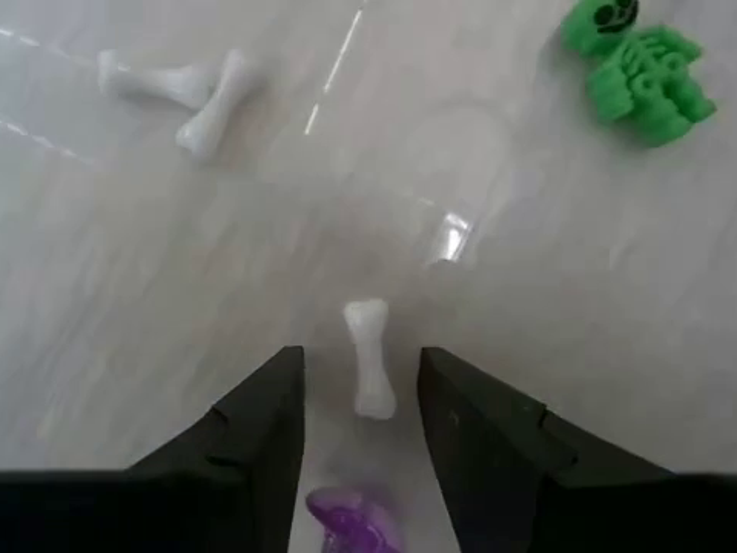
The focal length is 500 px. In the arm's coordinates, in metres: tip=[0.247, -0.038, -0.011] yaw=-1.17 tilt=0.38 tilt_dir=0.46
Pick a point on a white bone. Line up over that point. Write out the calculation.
White bone: at (364, 361)
Where the gripper would land: (365, 367)
Gap right in the picture ≈ 0.000 m
Gap up in the picture ≈ 0.002 m
Picture right, in the arm's axes = (cos(yaw), sin(yaw)) = (cos(-1.17), sin(-1.17)) = (0.390, -0.921)
Picture up, in the arm's axes = (-sin(yaw), cos(yaw)) = (0.921, 0.390)
Move = gap right × picture right + gap up × picture up = 0.000 × (0.390, -0.921) + 0.002 × (0.921, 0.390) = (0.002, 0.001) m
Target = tip + move = (0.247, -0.038) + (0.002, 0.001) = (0.249, -0.037) m
Length of the move = √(0.002² + 0.001²) = 0.002 m
Lined up already (within 0.02 m)? 0.002 < 0.02, so yes
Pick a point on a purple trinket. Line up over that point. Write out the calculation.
Purple trinket: at (352, 521)
Where the gripper would land: (365, 367)
Gap right in the picture ≈ -0.003 m
Gap up in the picture ≈ -0.031 m
Picture right, in the arm's axes = (cos(yaw), sin(yaw)) = (cos(-1.17), sin(-1.17)) = (0.390, -0.921)
Picture up, in the arm's axes = (-sin(yaw), cos(yaw)) = (0.921, 0.390)
Move = gap right × picture right + gap up × picture up = -0.003 × (0.390, -0.921) + (-0.031) × (0.921, 0.390) = (-0.030, -0.009) m
Target = tip + move = (0.247, -0.038) + (-0.030, -0.009) = (0.217, -0.047) m
Length of the move = √((-0.030)² + (-0.009)²) = 0.031 m
Lined up already (within 0.02 m)? 0.031 ≥ 0.02, so no
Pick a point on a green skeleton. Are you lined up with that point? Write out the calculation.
Green skeleton: at (636, 76)
Where the gripper would land: (365, 367)
Gap right in the picture ≈ 0.053 m
Gap up in the picture ≈ 0.059 m
Picture right, in the arm's axes = (cos(yaw), sin(yaw)) = (cos(-1.17), sin(-1.17)) = (0.390, -0.921)
Picture up, in the arm's axes = (-sin(yaw), cos(yaw)) = (0.921, 0.390)
Move = gap right × picture right + gap up × picture up = 0.053 × (0.390, -0.921) + 0.059 × (0.921, 0.390) = (0.075, -0.026) m
Target = tip + move = (0.247, -0.038) + (0.075, -0.026) = (0.322, -0.064) m
Length of the move = √(0.075² + (-0.026)²) = 0.079 m
Lined up (within 0.02 m)? 0.079 ≥ 0.02, so no
